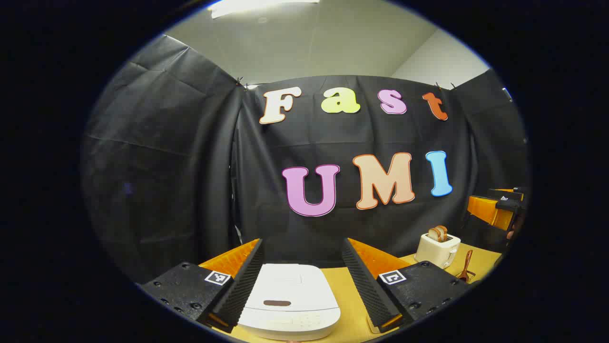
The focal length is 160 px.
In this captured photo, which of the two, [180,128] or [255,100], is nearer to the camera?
[180,128]

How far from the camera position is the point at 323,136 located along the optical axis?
76.8cm

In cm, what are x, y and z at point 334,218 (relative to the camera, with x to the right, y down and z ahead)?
(14.9, 24.5, 68.9)

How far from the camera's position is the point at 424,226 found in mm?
588

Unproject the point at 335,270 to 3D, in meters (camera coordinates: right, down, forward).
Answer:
(0.148, 0.513, 0.560)

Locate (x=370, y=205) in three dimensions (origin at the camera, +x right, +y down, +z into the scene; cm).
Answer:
(32.1, 17.3, 66.9)

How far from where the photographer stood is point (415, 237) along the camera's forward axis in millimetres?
594

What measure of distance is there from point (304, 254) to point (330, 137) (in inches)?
27.47

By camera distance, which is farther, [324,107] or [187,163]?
[324,107]

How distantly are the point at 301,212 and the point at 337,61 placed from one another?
1742mm

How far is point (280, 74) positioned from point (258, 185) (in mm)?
1061

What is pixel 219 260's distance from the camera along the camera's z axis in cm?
9.5

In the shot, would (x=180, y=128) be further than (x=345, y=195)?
No

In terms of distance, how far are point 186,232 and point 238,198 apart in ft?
1.176

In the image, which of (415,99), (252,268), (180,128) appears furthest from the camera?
(415,99)

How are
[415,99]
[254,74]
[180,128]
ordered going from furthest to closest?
1. [254,74]
2. [415,99]
3. [180,128]

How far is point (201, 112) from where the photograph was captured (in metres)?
0.560

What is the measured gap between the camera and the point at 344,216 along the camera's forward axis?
0.685m

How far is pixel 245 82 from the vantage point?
96.2 centimetres

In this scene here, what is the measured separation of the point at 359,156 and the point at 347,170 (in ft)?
0.318

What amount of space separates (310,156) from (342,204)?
0.311m

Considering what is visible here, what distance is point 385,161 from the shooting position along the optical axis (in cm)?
68.2

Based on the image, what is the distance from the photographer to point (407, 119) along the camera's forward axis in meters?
0.689
